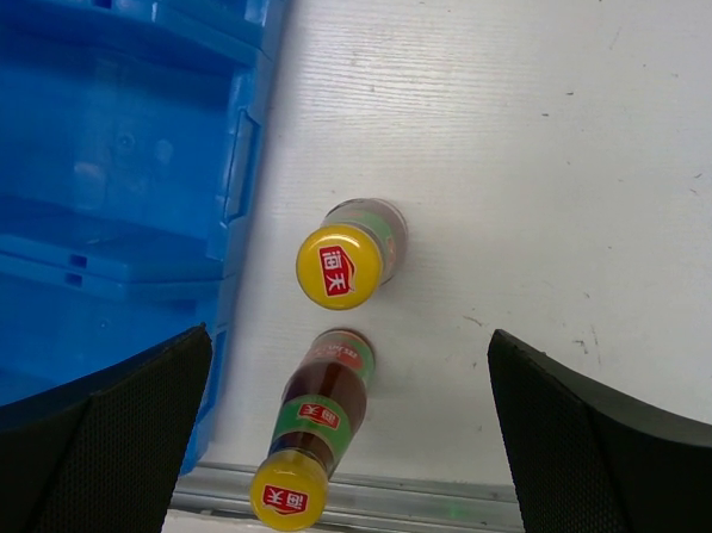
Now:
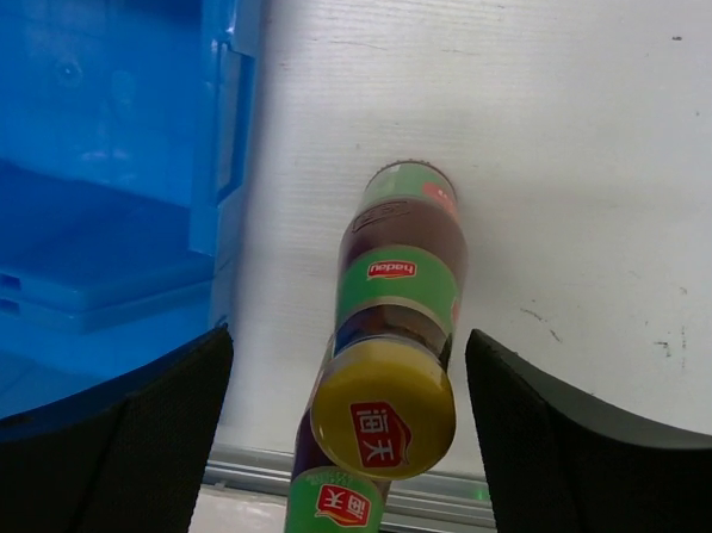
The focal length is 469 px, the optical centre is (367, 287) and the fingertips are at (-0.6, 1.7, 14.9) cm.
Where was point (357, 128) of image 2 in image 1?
[332, 178]
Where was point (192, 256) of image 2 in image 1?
[208, 260]
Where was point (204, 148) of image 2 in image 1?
[223, 181]
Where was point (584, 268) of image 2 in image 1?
[509, 280]
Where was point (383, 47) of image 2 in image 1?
[350, 123]
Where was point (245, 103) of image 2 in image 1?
[252, 155]
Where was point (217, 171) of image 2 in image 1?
[231, 198]
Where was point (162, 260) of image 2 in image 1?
[186, 259]
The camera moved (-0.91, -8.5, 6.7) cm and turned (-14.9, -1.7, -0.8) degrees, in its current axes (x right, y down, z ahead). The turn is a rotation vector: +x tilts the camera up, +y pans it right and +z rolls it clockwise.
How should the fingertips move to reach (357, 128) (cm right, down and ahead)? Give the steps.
Same point in image 1: (332, 178)
Lens distortion: small
Corrected for the turn = (332, 178) rotated by (14.9, 1.7, 0.8) degrees = (346, 38)
Disparity in y = 38 - 128 = -90 px
Pixels from centre = 38 - 287 = -249 px
Depth = (focal length * move down - pixels from centre * move ahead) / disparity = (469 * (-8.5) - (-249) * 6.7) / (-90) = (-3986.5 - (-1668.3)) / (-90) = -2318.2 / (-90) = 25.8 cm
Right of the camera = (x - centre x) * depth / focal length = (357 - 367) * 25.8 / 469 = -0.6 cm
Down from the camera = (y - centre y) * depth / focal length = (128 - 287) * 25.8 / 469 = -8.7 cm
Offset = (right, down, depth) - fingertips = (-0.6, -8.7, 25.8) - (-0.6, 1.7, 14.9) = (0.0, -10.4, 10.9) cm
Between the fingers? no
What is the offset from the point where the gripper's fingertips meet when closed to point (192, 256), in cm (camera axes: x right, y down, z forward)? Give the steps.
Same point in image 1: (208, 260)
Lens distortion: small
Corrected for the turn = (208, 260) rotated by (14.9, 1.7, 0.8) degrees = (217, 131)
Disparity in y = 131 - 256 = -125 px
Pixels from centre = 131 - 287 = -156 px
Depth = (focal length * move down - pixels from centre * move ahead) / disparity = (469 * (-8.5) - (-156) * 6.7) / (-125) = (-3986.5 - (-1045.2)) / (-125) = -2941.3 / (-125) = 23.5 cm
Right of the camera = (x - centre x) * depth / focal length = (192 - 367) * 23.5 / 469 = -8.8 cm
Down from the camera = (y - centre y) * depth / focal length = (256 - 287) * 23.5 / 469 = -1.6 cm
Offset = (right, down, depth) - fingertips = (-8.8, -1.6, 23.5) - (-0.6, 1.7, 14.9) = (-8.2, -3.3, 8.6) cm
Between the fingers? no
